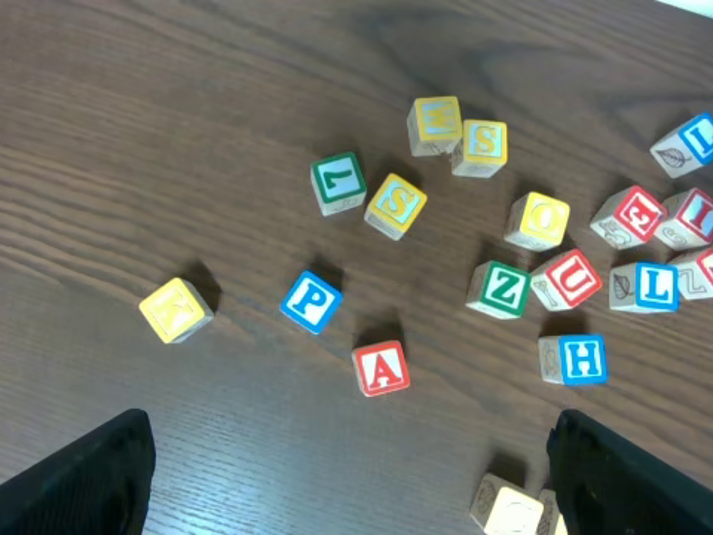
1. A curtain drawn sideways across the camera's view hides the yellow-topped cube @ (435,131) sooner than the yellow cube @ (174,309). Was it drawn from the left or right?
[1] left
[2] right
2
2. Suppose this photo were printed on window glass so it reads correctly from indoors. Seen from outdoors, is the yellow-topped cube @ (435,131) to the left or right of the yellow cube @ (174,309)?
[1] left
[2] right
1
